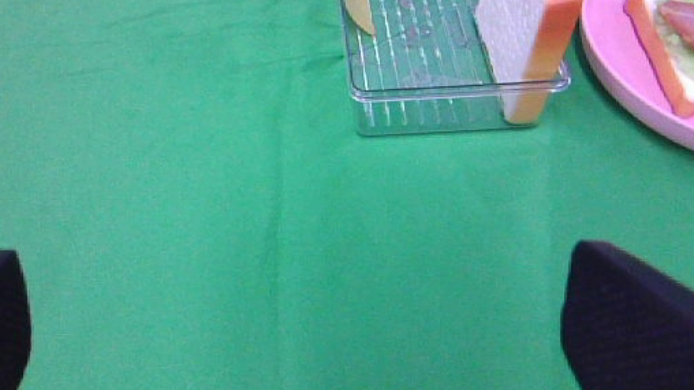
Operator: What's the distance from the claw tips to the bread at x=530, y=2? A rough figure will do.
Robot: around 32 cm
